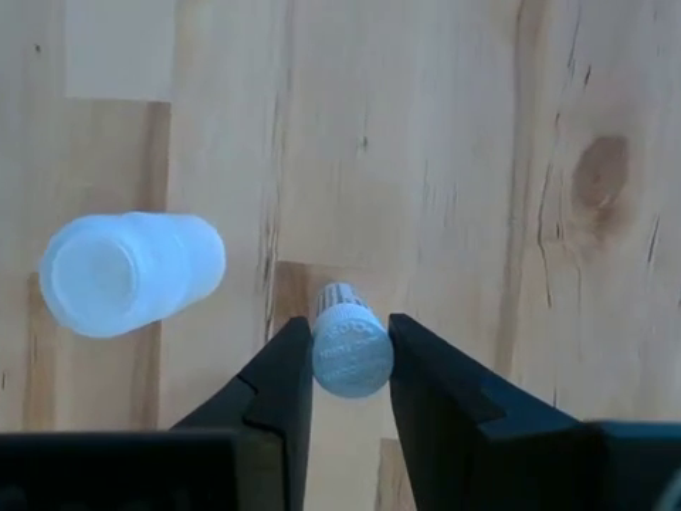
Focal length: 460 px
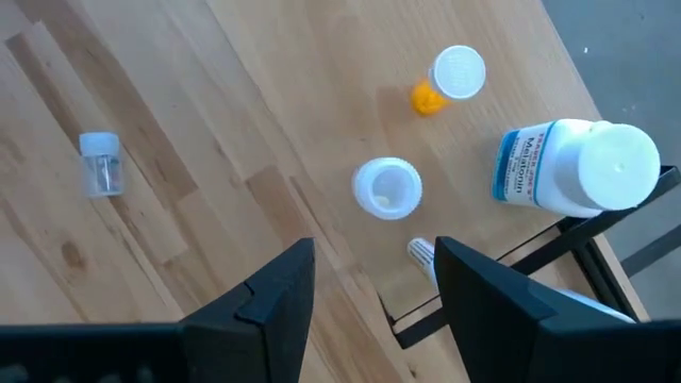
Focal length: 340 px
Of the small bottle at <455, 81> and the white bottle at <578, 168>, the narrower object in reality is the small bottle.
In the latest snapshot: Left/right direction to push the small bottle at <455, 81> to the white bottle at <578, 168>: right.
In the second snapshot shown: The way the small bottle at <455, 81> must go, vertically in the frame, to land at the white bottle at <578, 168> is down.
